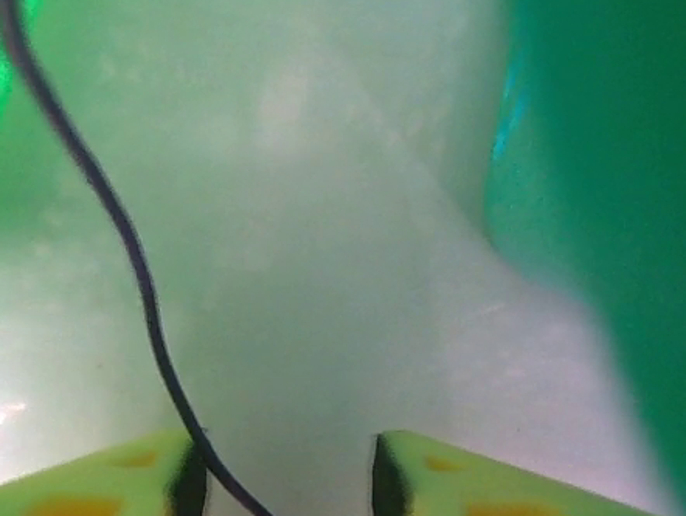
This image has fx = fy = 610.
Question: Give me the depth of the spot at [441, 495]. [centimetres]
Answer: 7.3

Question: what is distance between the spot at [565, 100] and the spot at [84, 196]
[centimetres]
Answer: 9.3

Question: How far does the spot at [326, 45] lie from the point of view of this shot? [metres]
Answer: 0.116

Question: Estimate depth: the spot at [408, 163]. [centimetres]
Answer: 11.6

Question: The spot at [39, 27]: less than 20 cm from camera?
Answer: Yes

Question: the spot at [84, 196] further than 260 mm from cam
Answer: No

